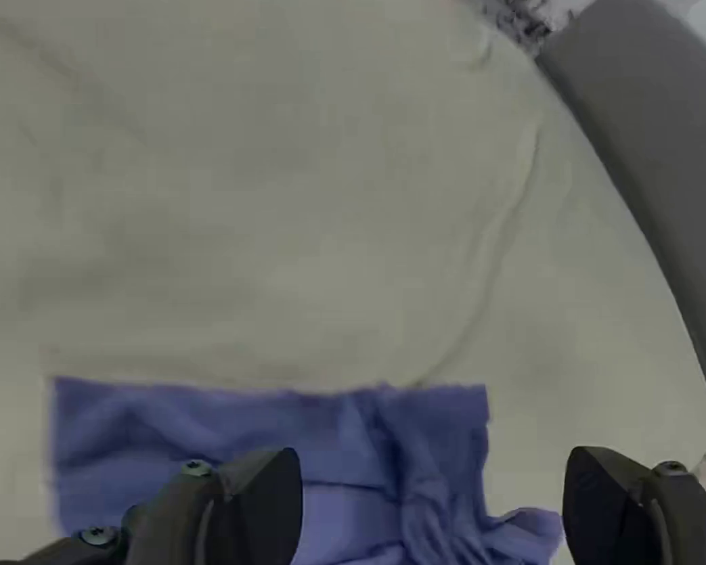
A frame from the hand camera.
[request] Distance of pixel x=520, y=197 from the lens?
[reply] Approximately 0.501 m
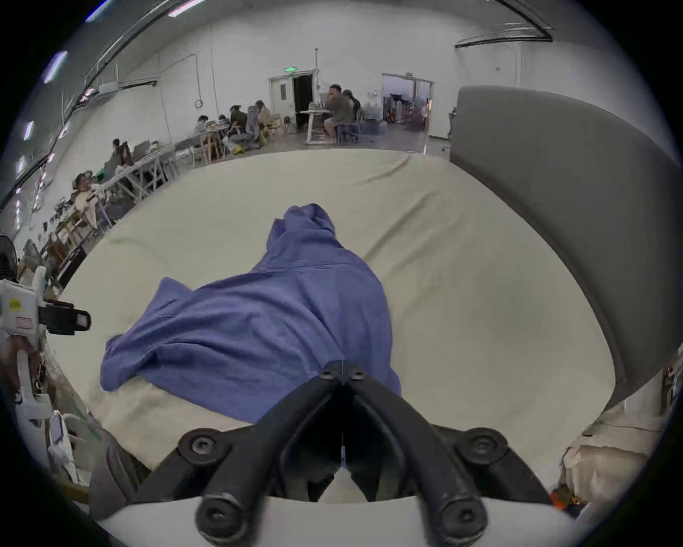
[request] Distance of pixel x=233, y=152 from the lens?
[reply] Approximately 3.661 m
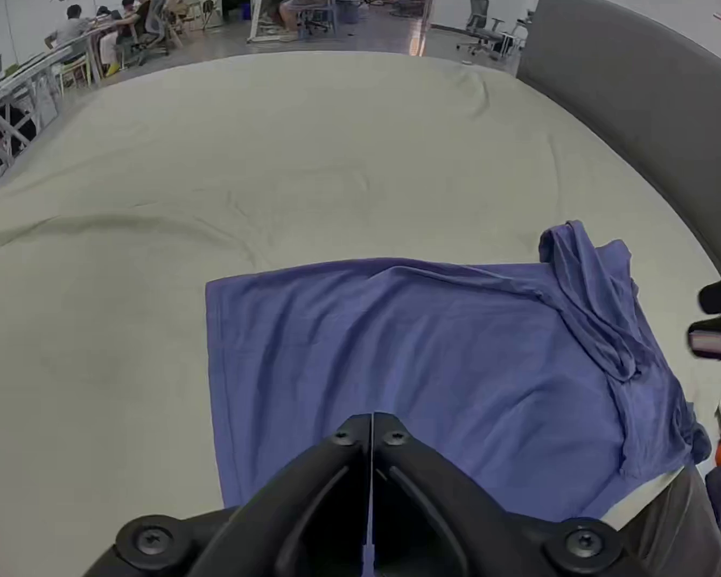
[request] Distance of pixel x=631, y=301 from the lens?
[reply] Approximately 0.319 m
